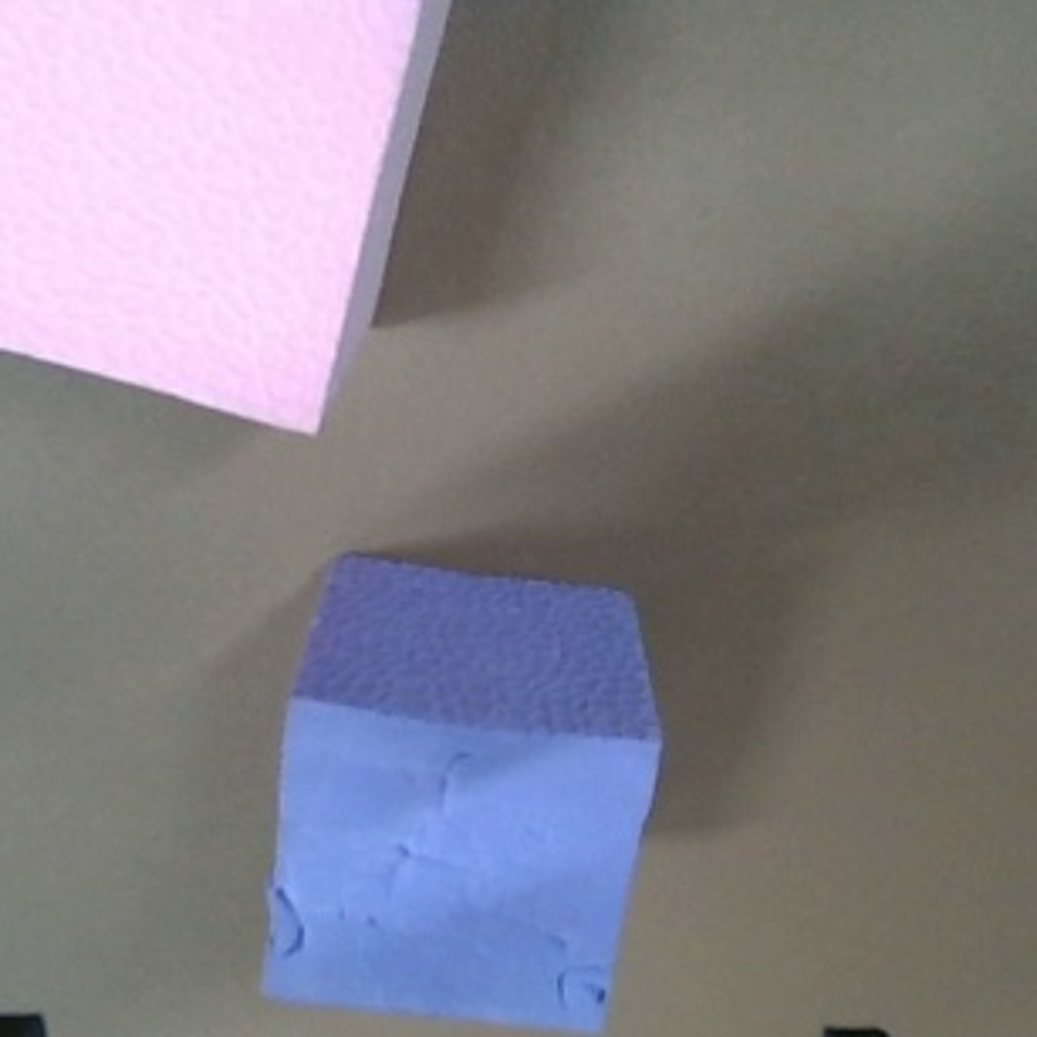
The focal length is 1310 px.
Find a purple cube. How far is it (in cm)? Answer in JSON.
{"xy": [457, 795], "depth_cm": 21.2}
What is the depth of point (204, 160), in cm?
16.7
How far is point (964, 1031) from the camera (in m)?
0.306
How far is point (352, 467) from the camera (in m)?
0.249
